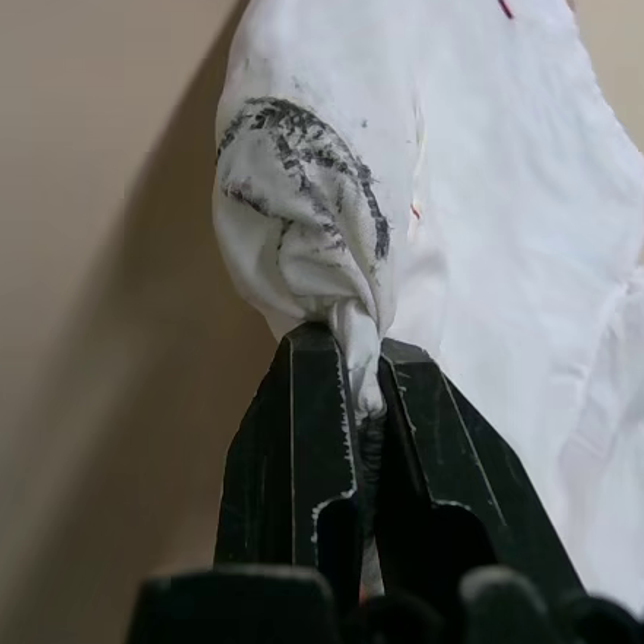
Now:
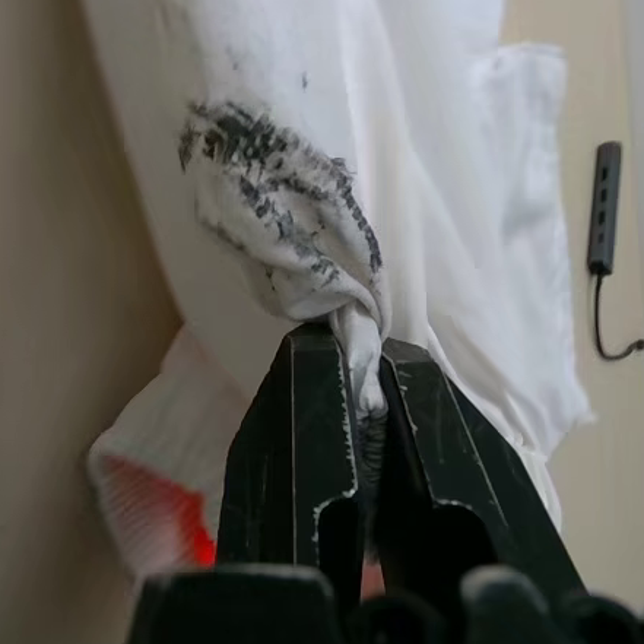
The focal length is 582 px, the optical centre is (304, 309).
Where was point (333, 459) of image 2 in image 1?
on the gripper
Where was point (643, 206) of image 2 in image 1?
out of view
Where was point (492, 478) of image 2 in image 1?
on the gripper
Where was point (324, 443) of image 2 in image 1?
on the gripper
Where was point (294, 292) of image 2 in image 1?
moved
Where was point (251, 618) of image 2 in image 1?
on the gripper
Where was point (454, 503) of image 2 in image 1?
on the gripper
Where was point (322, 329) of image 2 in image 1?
on the gripper
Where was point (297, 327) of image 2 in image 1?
on the gripper
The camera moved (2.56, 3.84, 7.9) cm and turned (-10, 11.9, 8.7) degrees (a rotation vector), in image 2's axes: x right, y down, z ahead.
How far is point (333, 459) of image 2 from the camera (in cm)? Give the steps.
Match in image 1: it moves with the camera, so can't triangulate
Estimated depth: about 6.1 cm
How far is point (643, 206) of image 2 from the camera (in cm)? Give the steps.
Match in image 1: out of view, so can't triangulate
Estimated depth: about 56.6 cm
